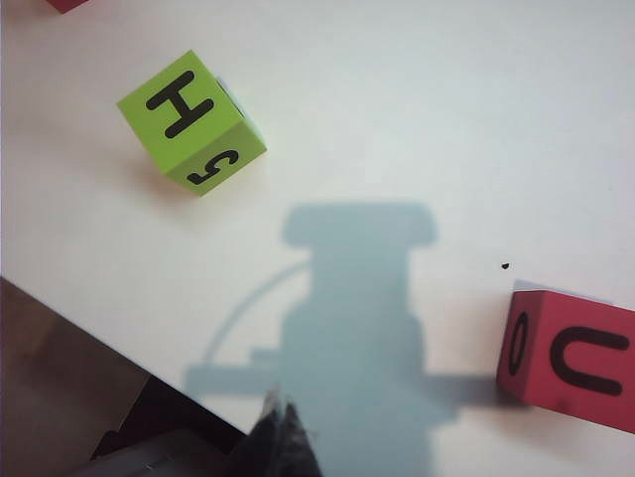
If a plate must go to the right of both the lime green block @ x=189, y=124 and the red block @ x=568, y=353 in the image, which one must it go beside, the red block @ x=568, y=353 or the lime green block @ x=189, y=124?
the red block

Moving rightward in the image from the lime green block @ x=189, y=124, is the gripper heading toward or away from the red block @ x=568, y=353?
toward

